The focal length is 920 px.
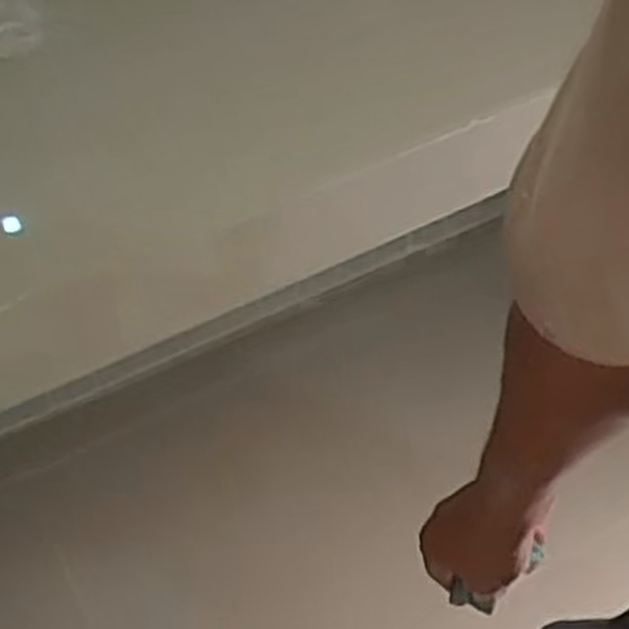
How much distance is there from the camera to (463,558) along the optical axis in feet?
1.974

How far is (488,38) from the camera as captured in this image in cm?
71.4

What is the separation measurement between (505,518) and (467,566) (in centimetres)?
6.8

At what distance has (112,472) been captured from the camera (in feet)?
3.842

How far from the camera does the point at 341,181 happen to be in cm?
78.0

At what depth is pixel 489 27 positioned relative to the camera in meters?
0.701

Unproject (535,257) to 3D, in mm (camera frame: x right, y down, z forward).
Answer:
(72, -18, 301)

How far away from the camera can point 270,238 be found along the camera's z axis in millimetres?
848

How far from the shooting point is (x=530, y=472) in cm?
52.2

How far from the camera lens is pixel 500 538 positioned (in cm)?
57.1

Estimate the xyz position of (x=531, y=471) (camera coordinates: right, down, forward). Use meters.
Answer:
(0.125, 0.091, 0.521)

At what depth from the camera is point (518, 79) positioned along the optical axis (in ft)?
2.553

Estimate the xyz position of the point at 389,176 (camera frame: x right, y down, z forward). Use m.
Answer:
(0.063, -0.114, 0.785)
